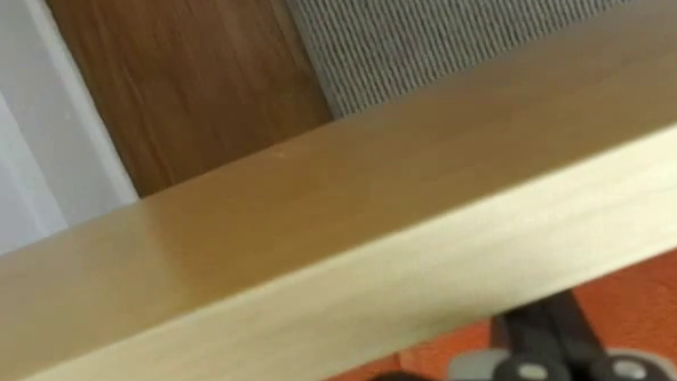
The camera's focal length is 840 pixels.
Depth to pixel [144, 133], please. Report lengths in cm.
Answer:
86.4cm
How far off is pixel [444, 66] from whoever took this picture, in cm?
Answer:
83.6cm
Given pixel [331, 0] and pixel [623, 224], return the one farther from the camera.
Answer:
pixel [331, 0]
